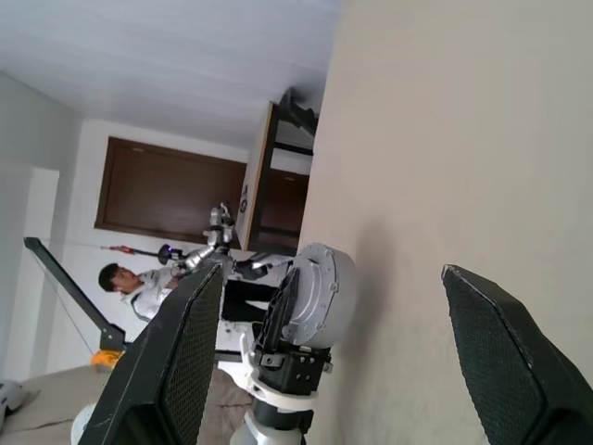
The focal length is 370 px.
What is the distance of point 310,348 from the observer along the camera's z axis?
30.5 centimetres

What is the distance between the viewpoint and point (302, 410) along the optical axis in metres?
0.312

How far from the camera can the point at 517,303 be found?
8.0 centimetres

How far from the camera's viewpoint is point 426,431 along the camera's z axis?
0.237 meters

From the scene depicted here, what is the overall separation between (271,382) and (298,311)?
6.5 centimetres

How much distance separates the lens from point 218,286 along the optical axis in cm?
9.7

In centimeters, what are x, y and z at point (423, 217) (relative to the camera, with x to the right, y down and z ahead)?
(10.2, -0.3, 28.1)

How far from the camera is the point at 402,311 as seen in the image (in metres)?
0.282

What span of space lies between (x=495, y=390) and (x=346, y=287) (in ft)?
0.721

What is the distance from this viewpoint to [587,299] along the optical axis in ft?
0.501

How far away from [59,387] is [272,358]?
79.0 cm

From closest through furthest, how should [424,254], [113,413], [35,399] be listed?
1. [113,413]
2. [424,254]
3. [35,399]

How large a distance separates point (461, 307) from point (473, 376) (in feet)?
0.055

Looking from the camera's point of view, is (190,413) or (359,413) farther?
(359,413)

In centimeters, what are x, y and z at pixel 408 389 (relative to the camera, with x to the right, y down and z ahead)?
(8.5, 12.3, 26.3)

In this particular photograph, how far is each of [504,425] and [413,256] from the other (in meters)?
0.215

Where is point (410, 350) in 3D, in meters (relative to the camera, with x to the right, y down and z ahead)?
(0.088, 0.096, 0.268)

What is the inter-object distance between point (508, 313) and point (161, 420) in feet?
0.234

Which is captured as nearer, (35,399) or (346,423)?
(346,423)

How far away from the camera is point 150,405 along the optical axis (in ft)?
0.191

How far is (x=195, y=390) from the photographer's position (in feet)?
0.244

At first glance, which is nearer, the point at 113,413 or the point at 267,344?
the point at 113,413

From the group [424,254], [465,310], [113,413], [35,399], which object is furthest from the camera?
[35,399]
